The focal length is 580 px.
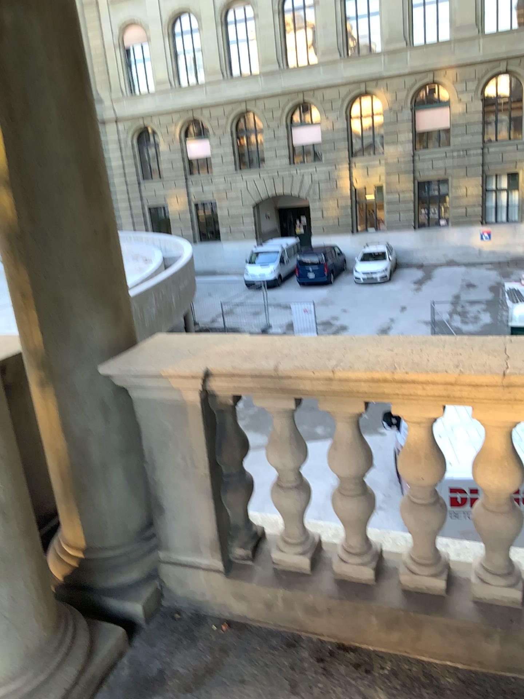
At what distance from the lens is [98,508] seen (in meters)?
2.20

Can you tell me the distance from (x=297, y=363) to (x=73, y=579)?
4.11ft

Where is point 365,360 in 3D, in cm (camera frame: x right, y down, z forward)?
(31, 5, 171)

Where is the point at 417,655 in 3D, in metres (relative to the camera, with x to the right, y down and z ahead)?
(0.51, 1.02, 1.88)

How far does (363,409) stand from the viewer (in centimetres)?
183

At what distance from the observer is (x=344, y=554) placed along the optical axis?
1.99 metres

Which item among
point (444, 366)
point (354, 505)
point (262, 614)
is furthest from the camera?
point (262, 614)

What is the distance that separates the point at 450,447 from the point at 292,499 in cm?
58

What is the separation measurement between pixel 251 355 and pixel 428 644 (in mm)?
1089

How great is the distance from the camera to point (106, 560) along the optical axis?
223 centimetres

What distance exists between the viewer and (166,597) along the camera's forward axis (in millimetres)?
2242

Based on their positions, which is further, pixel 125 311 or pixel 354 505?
pixel 125 311

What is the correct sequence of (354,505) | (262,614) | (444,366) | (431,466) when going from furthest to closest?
(262,614) > (354,505) > (431,466) > (444,366)

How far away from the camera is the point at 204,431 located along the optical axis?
1.98m

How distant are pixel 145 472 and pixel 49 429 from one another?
1.32ft

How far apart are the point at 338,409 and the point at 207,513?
2.12ft

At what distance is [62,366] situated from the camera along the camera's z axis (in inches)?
80.3

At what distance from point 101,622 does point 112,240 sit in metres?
1.36

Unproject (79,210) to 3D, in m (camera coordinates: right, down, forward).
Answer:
(-0.61, -0.44, 1.94)

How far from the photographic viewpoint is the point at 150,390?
1956 mm

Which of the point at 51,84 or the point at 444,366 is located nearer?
the point at 444,366

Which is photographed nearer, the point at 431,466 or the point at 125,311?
the point at 431,466

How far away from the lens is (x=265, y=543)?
2.15 metres
